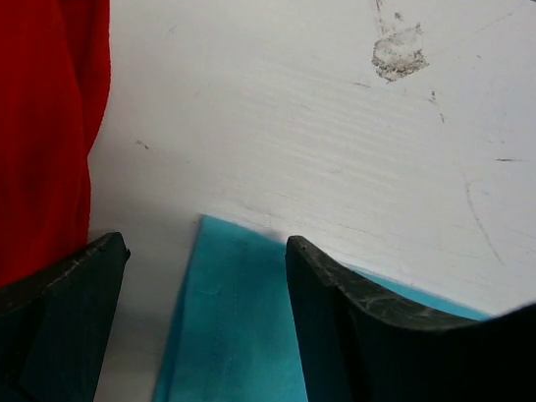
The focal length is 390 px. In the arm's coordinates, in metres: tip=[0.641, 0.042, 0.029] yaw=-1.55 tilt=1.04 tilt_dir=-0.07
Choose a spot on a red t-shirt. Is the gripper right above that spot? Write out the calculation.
Red t-shirt: pixel (6, 211)
Going straight down, the gripper lands at: (200, 244)
Offset right in the image: about -0.064 m
Offset up in the image: about 0.008 m
Image right, in the arm's axes = (cos(yaw), sin(yaw)) = (cos(-1.55), sin(-1.55)) = (0.021, -1.000)
Image up, in the arm's axes = (-sin(yaw), cos(yaw)) = (1.000, 0.021)
Move = offset right * image right + offset up * image up = -0.064 * (0.021, -1.000) + 0.008 * (1.000, 0.021) = (0.007, 0.064) m
Target = tip + move = (0.641, 0.042) + (0.007, 0.064) = (0.648, 0.106) m
Distance to move = sqrt(0.007^2 + 0.064^2) = 0.064 m
Lined up (within 0.02 m)? 0.064 >= 0.02, so no
